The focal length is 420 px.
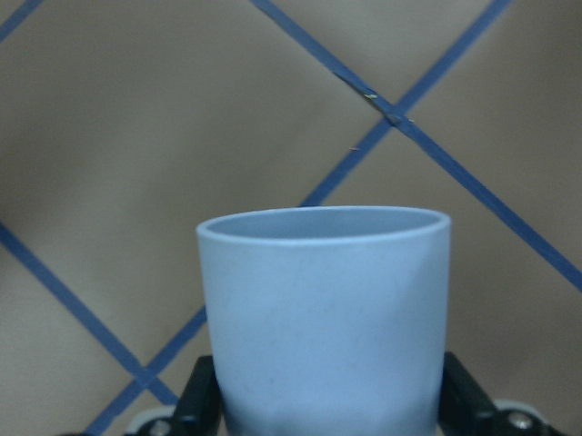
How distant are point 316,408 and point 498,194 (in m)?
0.22

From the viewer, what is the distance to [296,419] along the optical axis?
0.13 m

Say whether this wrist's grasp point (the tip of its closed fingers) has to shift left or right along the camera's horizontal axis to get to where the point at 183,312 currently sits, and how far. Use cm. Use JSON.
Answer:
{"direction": "left", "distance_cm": 8.3}

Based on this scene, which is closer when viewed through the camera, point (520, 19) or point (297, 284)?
point (297, 284)

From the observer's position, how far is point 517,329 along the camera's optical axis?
0.27m

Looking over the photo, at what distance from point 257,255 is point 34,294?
0.734 feet

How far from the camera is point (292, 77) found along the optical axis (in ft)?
0.96

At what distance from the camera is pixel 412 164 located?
0.936ft

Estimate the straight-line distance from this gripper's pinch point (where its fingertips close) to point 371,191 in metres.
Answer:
0.15

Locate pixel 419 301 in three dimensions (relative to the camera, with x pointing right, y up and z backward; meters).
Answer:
(0.040, -0.026, -0.133)

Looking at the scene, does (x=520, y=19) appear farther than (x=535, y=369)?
Yes

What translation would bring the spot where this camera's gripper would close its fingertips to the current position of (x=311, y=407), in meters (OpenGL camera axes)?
(-0.006, 0.001, 0.033)

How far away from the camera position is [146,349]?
0.27 meters

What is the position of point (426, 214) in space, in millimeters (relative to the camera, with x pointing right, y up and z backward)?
(77, 3, -242)

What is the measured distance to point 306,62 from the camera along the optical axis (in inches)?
11.53

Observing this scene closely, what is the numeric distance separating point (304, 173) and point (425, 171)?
0.08m

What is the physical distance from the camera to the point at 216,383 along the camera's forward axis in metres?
0.14

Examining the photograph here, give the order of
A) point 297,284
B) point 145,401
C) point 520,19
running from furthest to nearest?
point 520,19 > point 145,401 > point 297,284

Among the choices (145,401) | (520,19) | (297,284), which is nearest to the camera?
(297,284)

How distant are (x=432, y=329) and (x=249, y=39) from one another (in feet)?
0.77

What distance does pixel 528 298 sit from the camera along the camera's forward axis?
0.906 feet

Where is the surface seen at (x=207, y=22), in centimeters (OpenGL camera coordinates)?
(-5.9, 13.9, -29.6)

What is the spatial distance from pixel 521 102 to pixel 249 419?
273 millimetres

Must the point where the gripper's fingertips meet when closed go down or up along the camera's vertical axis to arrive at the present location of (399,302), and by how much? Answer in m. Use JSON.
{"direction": "up", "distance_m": 0.033}

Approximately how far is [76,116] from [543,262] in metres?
0.33

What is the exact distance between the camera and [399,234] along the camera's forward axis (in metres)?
0.13
